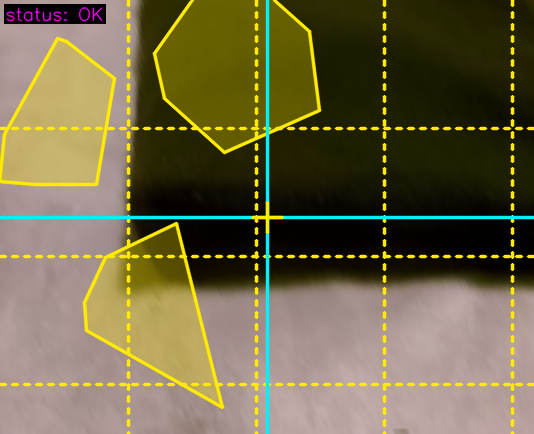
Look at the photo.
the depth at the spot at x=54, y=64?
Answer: about 15.0 in
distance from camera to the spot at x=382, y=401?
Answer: about 8.0 in
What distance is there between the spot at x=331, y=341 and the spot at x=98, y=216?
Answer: about 4.8 in
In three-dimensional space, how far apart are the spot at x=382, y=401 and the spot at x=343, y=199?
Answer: about 3.2 in
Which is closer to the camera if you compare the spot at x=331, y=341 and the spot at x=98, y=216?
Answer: the spot at x=331, y=341
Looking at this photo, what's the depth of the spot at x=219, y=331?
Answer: about 8.7 in
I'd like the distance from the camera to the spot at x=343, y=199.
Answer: about 9.3 in
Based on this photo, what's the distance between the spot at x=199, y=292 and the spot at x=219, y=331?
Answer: about 0.8 in
